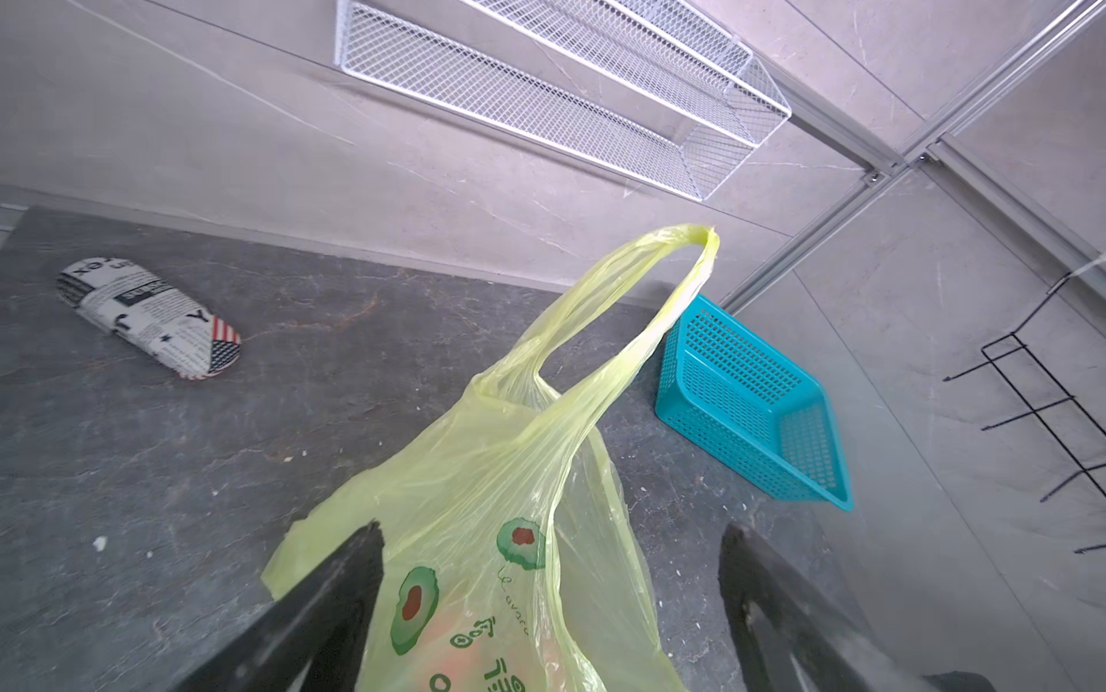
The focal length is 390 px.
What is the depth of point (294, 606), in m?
0.069
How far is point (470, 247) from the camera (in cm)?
63.5
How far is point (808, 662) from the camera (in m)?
0.063
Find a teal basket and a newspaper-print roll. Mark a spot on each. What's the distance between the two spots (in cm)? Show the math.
Teal basket: at (739, 399), depth ≈ 80.2 cm
Newspaper-print roll: at (124, 299), depth ≈ 36.7 cm
Gap across the image ≈ 81.2 cm
Depth gap = 80.2 - 36.7 = 43.5 cm
Straight-line distance = √(gap across the image² + depth gap²) = √(81.2² + 43.5²) = 92.1 cm
